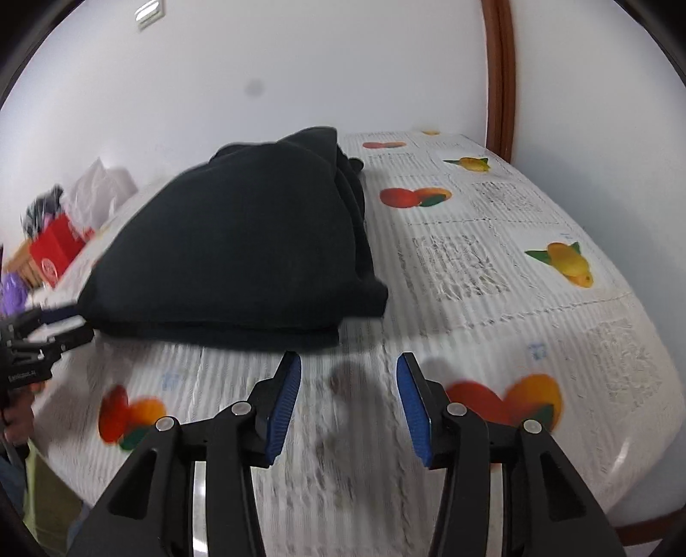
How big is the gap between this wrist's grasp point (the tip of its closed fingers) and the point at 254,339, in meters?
0.061

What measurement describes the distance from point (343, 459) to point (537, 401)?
11.2 cm

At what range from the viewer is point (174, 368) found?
6.03 inches

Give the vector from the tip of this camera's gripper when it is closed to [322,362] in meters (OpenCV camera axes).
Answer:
(-0.016, 0.006, 0.021)

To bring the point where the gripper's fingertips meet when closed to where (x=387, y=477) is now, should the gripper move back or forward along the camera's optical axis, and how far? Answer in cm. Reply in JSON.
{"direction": "back", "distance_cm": 2.9}

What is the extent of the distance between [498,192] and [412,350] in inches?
10.32

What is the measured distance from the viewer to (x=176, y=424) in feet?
0.201

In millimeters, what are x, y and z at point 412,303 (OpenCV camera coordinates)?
(44, 9, 175)

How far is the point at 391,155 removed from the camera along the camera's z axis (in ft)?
1.302

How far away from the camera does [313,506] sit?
9.2cm

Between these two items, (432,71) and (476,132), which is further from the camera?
(476,132)

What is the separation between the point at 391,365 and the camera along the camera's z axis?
14.4cm

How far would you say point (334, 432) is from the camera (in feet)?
0.395

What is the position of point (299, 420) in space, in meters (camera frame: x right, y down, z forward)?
(-0.025, 0.069, 0.127)

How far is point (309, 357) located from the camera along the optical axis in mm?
154

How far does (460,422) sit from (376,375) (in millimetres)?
76

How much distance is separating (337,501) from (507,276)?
0.193m

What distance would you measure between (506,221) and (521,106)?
1.448 ft

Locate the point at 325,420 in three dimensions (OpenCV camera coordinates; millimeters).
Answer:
(-11, 68, 125)

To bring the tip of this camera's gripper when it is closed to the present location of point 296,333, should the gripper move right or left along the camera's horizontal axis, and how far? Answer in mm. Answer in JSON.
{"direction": "left", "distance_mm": 30}

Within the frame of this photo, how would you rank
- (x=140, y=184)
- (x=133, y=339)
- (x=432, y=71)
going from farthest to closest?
(x=140, y=184) → (x=432, y=71) → (x=133, y=339)

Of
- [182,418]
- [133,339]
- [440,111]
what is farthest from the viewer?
[440,111]

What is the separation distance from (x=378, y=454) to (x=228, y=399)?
3.58 inches

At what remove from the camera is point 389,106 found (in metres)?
0.494

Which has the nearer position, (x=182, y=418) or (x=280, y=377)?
(x=280, y=377)

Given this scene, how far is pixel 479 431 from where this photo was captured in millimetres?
63

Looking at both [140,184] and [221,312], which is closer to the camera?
[221,312]
